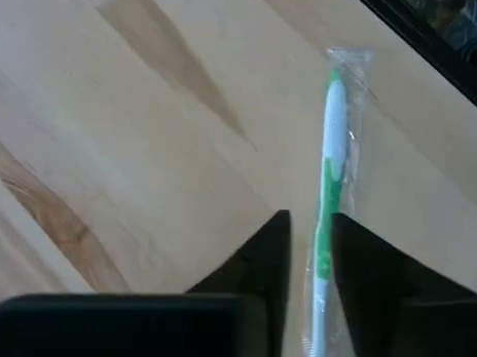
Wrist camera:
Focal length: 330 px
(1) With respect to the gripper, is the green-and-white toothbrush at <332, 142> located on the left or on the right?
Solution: right
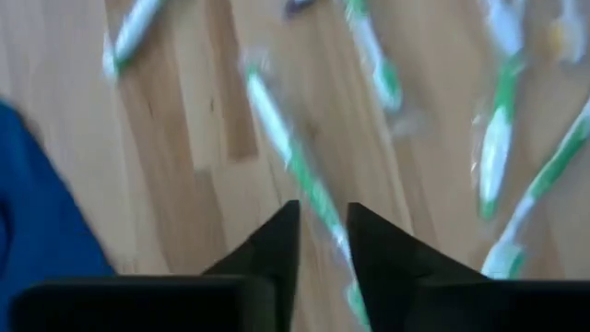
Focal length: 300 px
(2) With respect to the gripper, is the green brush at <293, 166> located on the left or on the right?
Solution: left
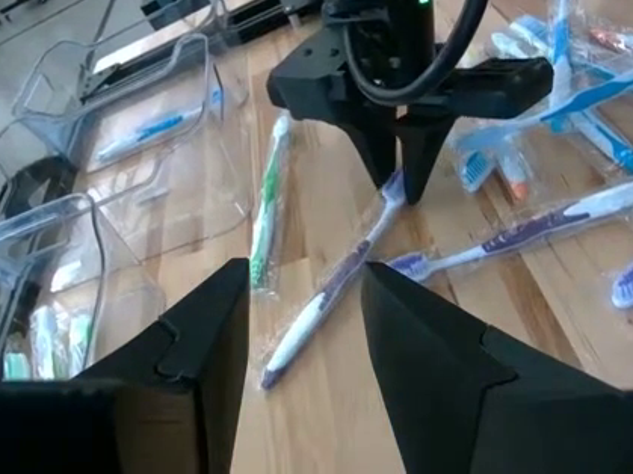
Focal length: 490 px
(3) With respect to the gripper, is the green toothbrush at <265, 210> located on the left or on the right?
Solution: left
